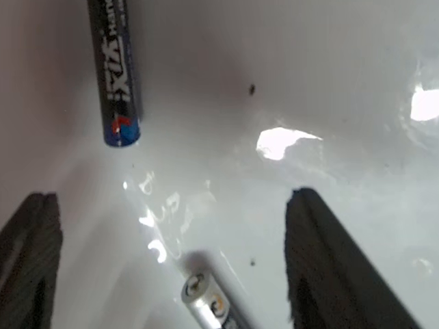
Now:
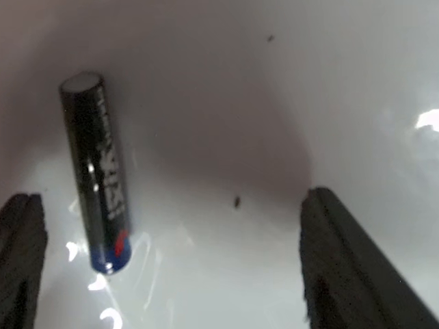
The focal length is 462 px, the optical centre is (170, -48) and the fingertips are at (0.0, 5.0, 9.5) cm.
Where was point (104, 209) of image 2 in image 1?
[107, 92]
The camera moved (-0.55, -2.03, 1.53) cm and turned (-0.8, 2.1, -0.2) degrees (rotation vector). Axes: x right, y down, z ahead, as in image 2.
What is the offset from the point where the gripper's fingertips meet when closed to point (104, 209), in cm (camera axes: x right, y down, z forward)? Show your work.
Same point in image 1: (107, 92)
Lens distortion: small
With the camera's turn undone = (107, 92) rotated by (0.8, -2.1, 0.2) degrees = (89, 86)
Parallax in y = 86 - 209 = -123 px
Pixels from centre = 86 - (-48) = 134 px
Depth = (focal length * move down - pixels from centre * move ahead) / parallax = (462 * (-2.03) - 134 * 1.53) / (-123) = (-937.86 - 205.02) / (-123) = -1142.88 / (-123) = 9.3 cm
Right of the camera: about -1.3 cm
Down from the camera: about 4.8 cm
Offset = (right, down, depth) - fingertips = (-1.3, 4.8, 9.3) - (0.0, 5.0, 9.5) = (-1.3, -0.2, -0.2) cm
Between the fingers? yes
